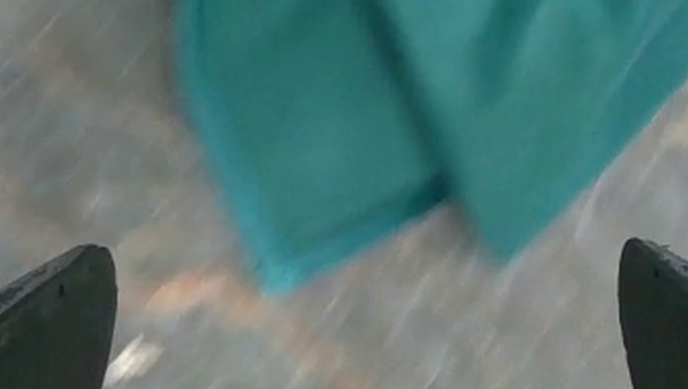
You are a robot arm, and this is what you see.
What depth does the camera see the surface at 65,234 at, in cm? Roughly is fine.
roughly 21 cm
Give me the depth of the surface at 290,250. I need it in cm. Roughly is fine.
roughly 24 cm
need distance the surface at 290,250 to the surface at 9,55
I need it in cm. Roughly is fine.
roughly 9 cm
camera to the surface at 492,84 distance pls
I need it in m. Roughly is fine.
roughly 0.23 m
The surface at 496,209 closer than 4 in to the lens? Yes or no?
no
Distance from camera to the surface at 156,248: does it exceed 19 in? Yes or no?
no
